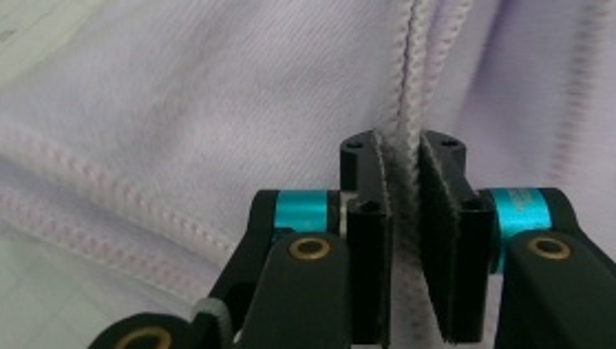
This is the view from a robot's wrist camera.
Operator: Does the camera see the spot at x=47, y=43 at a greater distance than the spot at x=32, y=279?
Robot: yes
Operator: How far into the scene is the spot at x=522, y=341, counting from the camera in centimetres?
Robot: around 6.8 centimeters
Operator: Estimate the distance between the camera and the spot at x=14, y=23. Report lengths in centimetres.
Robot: around 22.7 centimeters
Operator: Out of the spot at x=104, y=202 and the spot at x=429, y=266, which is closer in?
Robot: the spot at x=429, y=266
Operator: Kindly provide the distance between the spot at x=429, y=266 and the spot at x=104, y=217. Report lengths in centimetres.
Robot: around 8.0 centimeters
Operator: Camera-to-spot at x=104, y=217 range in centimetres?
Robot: around 12.4 centimeters
